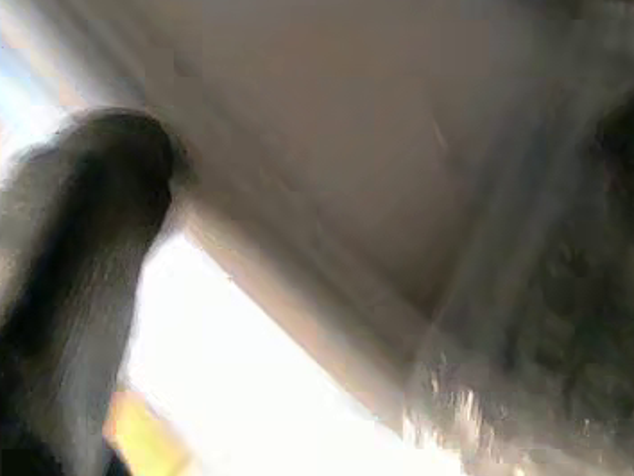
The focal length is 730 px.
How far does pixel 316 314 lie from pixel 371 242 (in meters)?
0.02

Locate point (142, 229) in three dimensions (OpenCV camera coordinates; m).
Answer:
(-0.021, -0.001, 0.089)

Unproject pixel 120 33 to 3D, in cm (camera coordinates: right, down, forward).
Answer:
(-2.9, -3.0, 10.5)

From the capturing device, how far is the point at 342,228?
11.9 cm

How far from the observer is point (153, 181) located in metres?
0.09

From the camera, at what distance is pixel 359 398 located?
0.11m

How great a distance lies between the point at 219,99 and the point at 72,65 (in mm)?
22

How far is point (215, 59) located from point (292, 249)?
0.03 meters

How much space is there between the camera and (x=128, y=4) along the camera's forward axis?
106 mm

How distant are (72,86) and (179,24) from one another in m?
0.02

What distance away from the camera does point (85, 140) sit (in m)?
0.08

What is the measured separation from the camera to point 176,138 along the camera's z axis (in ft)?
0.33

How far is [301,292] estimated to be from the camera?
0.363 ft

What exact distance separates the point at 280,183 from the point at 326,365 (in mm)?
29

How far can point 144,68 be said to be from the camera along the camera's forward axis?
0.10 meters

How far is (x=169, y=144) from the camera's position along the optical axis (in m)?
0.10

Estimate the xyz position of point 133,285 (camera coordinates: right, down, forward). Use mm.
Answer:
(-22, 5, 87)
